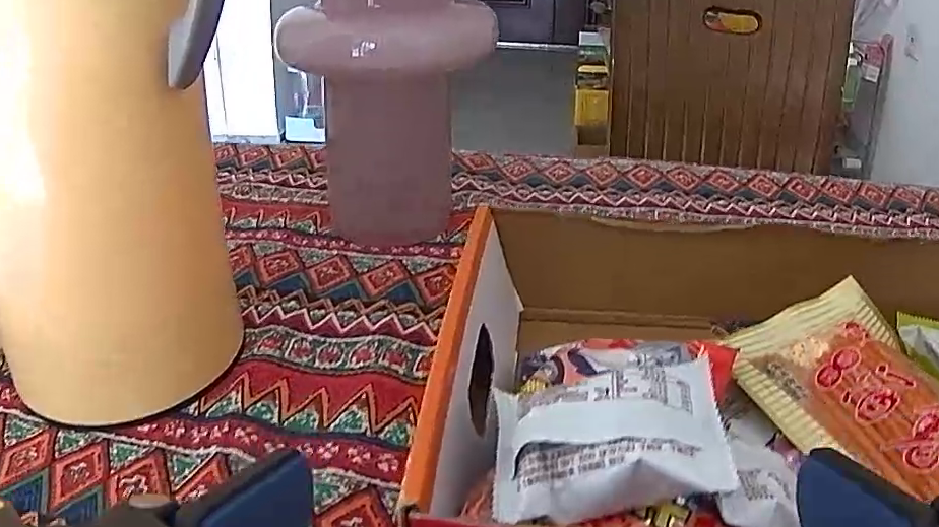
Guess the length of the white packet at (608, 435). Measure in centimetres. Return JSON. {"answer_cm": 7.2}
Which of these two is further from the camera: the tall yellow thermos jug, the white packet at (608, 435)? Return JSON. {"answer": "tall yellow thermos jug"}
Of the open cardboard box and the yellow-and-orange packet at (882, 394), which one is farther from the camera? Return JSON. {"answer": "open cardboard box"}
